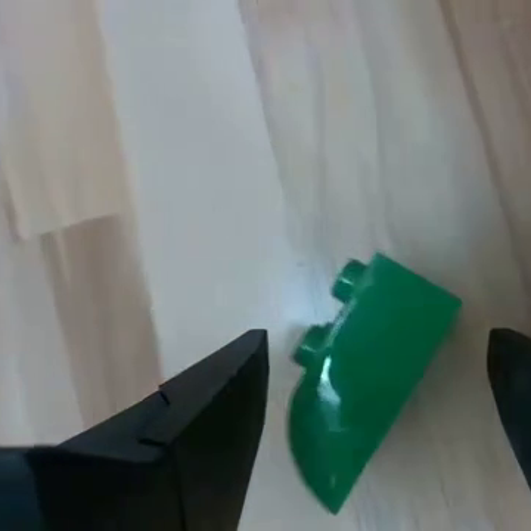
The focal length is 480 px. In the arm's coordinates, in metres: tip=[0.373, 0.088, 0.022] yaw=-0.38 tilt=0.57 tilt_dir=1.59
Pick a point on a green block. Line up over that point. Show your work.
Green block: pixel (365, 379)
Going straight down, the gripper lands at: (377, 352)
Offset right in the picture ~ -0.001 m
Offset up in the picture ~ -0.006 m
Picture right, in the arm's axes = (cos(yaw), sin(yaw)) = (cos(-0.38), sin(-0.38)) = (0.929, -0.371)
Picture up, in the arm's axes = (-sin(yaw), cos(yaw)) = (0.371, 0.929)
Move = offset right * picture right + offset up * picture up = -0.001 * (0.929, -0.371) + (-0.006) * (0.371, 0.929) = (-0.003, -0.005) m
Goal = tip + move = (0.373, 0.088) + (-0.003, -0.005) = (0.370, 0.083) m
Length of the move = sqrt((-0.003)**2 + (-0.005)**2) = 0.006 m
Lined up already (within 0.02 m)? 0.006 < 0.02, so yes
